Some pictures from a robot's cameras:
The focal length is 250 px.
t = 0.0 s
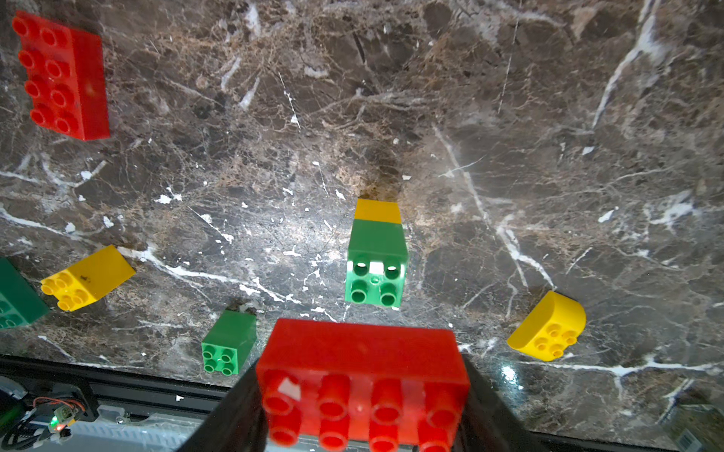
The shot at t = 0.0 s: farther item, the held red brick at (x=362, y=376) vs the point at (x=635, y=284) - the point at (x=635, y=284)
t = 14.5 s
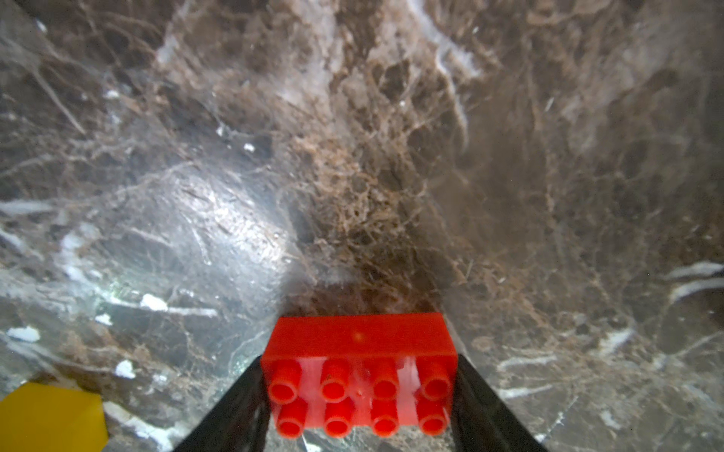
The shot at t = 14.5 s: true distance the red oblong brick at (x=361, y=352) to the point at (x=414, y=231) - 4.0 cm
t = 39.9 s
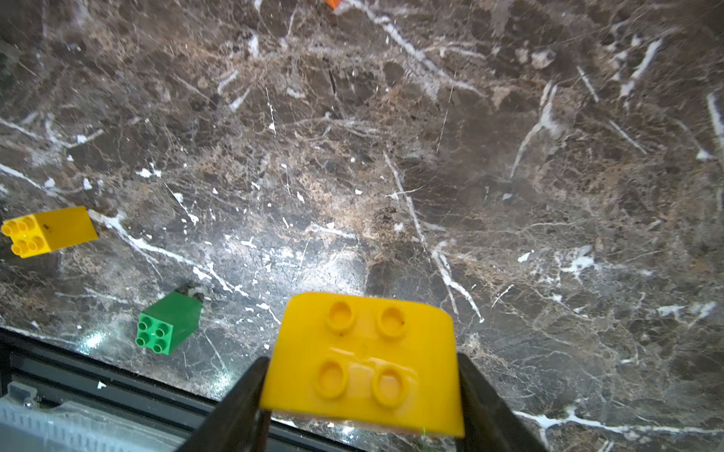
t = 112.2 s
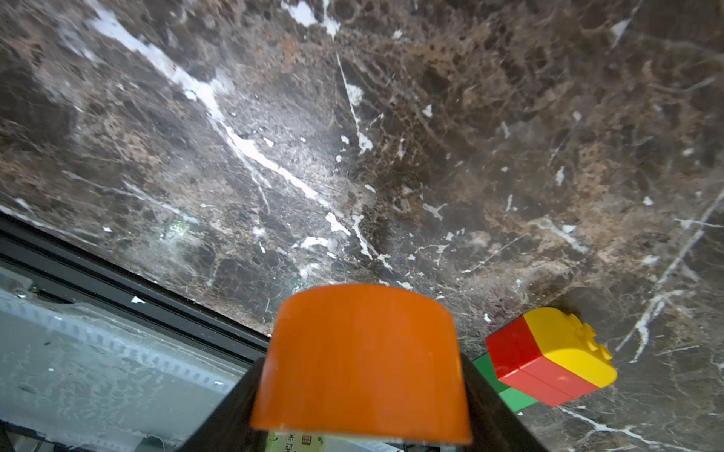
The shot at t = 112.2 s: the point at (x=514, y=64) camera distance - 11.2 cm
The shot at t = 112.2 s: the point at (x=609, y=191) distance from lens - 13.9 cm
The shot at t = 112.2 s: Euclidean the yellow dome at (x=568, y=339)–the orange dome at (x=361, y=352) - 17.9 cm
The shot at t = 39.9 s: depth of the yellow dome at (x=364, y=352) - 7.3 cm
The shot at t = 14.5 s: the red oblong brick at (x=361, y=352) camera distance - 7.9 cm
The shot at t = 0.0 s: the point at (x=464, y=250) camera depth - 21.2 cm
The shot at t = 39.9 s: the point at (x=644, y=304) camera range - 22.5 cm
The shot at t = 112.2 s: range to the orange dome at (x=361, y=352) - 6.3 cm
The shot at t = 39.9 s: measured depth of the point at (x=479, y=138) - 20.6 cm
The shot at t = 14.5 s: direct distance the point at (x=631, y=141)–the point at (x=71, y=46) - 16.3 cm
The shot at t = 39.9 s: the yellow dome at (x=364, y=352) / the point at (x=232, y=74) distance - 23.0 cm
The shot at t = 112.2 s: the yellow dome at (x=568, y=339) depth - 16.9 cm
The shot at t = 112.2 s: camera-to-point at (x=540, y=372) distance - 17.8 cm
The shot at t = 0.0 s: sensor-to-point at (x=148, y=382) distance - 30.3 cm
